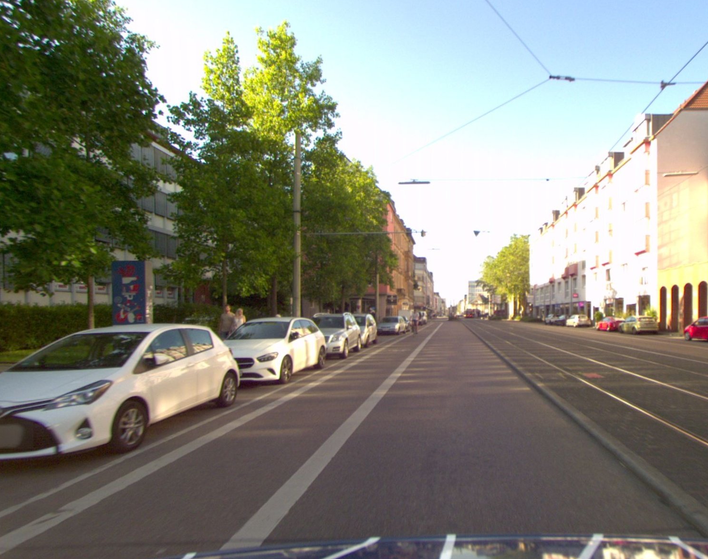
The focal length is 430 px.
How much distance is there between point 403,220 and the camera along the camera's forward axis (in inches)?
2916

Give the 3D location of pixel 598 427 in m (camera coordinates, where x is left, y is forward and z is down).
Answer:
(-4.28, 6.70, 2.59)

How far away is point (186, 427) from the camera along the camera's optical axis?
7612 mm

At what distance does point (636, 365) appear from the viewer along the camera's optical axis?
15119 millimetres

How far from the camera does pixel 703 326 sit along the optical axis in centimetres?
2414

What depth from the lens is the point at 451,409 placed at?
9.50 m

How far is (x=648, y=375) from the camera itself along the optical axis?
1236 cm

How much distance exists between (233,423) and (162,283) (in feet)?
42.6

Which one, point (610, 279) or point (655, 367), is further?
point (610, 279)

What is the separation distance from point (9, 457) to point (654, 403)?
10487 millimetres

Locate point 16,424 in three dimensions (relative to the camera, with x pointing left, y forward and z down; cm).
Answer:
(331, 521, 152)

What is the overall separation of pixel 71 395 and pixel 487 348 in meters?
23.8

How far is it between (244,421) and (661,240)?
35.4 metres

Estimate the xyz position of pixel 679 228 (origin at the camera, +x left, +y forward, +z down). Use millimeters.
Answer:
(-25987, 30300, -4249)

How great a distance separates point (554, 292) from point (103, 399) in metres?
68.8

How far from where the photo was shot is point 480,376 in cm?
1447

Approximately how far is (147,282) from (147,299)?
48 cm

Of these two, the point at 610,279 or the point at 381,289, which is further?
the point at 381,289

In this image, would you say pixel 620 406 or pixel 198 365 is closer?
pixel 198 365

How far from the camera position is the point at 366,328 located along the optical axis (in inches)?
813

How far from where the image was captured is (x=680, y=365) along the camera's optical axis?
1557 cm

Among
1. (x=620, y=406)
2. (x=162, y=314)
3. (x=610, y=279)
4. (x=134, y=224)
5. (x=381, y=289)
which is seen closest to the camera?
(x=620, y=406)

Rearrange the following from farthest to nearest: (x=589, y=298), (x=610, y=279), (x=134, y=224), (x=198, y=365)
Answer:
(x=589, y=298), (x=610, y=279), (x=134, y=224), (x=198, y=365)
